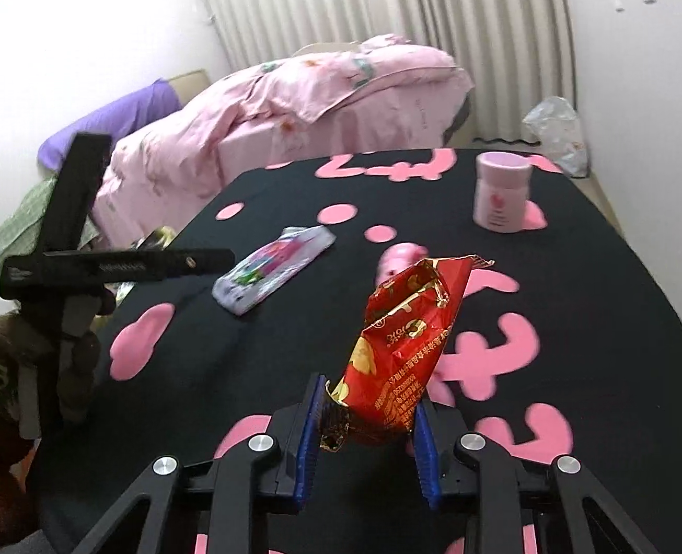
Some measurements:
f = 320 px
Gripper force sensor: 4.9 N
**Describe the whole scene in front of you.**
My gripper is holding a shiny wrapped item above a dark surface with pink shapes on it, where a colorful packet and a pink lidded container also sit. Another black gripper or robot arm reaches in from the left. Behind the table are a bed with pink bedding, a purple pillow-like item and pale curtains.

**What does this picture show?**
It shows a robot gripper holding a small wrapped item over a black and pink tabletop in a bedroom.

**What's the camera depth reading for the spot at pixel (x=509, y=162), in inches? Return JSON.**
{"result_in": 9.7}

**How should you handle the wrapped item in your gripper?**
Grip it gently, without crushing it.

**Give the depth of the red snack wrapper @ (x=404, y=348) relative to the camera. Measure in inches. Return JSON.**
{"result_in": 3.7}

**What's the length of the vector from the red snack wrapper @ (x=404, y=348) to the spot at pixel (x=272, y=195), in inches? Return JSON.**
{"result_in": 15.2}

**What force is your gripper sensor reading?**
4.9 N

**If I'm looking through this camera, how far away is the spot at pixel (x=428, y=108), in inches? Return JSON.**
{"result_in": 33.0}

